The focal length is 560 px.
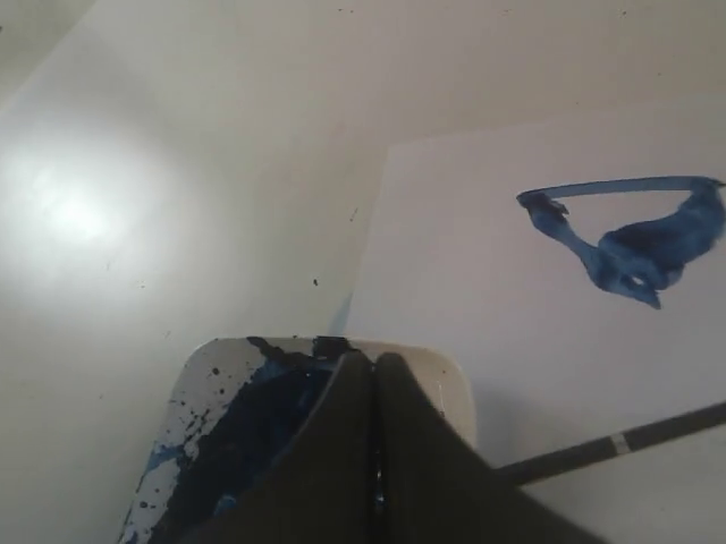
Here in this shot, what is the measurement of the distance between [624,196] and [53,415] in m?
0.492

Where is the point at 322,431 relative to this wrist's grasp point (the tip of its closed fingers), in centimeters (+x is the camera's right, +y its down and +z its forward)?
(-0.8, -0.5, -3.3)

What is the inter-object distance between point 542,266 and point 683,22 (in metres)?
0.203

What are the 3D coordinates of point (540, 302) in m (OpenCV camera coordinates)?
(0.108, 0.033, 0.340)

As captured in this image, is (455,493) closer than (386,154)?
Yes

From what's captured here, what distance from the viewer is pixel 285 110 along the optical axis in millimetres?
566

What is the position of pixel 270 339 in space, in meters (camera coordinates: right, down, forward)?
(-0.065, 0.065, 0.396)

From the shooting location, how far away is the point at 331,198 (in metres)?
0.472

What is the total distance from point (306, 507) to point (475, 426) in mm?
274

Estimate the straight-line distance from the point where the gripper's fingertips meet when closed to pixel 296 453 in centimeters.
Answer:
4.0

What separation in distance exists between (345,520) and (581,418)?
10.66 inches

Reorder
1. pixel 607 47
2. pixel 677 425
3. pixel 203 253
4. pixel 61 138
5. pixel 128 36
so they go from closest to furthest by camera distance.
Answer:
pixel 677 425, pixel 607 47, pixel 203 253, pixel 61 138, pixel 128 36

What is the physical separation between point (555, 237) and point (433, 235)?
85 mm

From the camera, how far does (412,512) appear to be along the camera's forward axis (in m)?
0.065

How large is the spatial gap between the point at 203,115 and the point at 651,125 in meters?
0.463

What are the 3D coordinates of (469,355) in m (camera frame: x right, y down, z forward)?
(0.066, 0.067, 0.347)

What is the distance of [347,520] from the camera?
0.210 feet

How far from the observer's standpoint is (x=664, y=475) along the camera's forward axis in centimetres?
27.1

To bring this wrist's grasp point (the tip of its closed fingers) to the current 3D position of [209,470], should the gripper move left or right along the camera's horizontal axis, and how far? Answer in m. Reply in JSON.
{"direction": "left", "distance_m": 0.106}

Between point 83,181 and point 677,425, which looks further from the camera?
point 83,181

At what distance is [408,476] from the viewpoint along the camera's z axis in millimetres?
74

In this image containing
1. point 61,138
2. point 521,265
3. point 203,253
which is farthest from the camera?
point 61,138

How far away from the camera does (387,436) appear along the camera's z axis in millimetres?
87

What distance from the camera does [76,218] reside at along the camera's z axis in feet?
2.147

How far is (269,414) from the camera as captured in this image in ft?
1.258

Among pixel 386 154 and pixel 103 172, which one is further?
pixel 103 172

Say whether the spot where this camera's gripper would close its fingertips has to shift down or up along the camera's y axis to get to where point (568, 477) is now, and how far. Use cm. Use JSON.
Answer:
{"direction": "down", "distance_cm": 8.4}
